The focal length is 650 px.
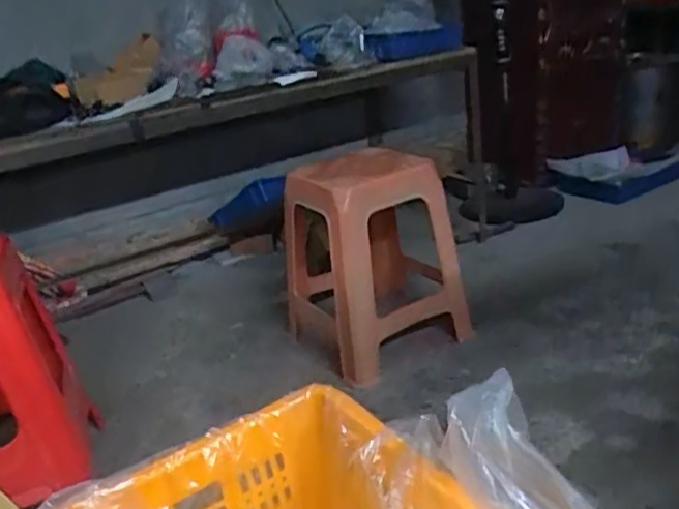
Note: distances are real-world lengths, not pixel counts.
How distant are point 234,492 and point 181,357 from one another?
1.16 metres

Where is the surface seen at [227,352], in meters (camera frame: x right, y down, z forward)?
(-0.290, 0.252, 1.675)

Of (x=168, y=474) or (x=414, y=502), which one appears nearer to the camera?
(x=414, y=502)

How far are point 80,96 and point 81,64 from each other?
21.0 centimetres

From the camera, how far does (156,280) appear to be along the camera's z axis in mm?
2098

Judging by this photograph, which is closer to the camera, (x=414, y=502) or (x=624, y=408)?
(x=414, y=502)

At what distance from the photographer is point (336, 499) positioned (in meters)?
0.63

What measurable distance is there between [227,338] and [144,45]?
0.96 metres

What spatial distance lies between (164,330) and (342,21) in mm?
1103

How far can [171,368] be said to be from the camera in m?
1.66

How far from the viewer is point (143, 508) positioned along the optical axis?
53.7 centimetres

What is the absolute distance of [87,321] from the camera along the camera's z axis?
198.6 cm

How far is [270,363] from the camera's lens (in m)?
1.60

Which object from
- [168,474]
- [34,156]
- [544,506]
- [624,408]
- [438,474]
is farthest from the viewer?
[34,156]

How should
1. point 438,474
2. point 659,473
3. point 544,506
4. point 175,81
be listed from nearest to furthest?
point 544,506
point 438,474
point 659,473
point 175,81

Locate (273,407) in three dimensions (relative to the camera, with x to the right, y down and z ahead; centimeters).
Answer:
(-6.0, 14.0, 59.6)

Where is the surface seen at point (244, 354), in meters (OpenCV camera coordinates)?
(-0.242, 0.255, 1.657)

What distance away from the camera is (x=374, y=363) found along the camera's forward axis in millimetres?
1497

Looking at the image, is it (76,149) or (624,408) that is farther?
(76,149)

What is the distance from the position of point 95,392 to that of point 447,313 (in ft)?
3.03

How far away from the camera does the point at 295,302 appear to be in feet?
5.50

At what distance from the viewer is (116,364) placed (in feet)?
5.74

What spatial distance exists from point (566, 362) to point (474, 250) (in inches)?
31.40
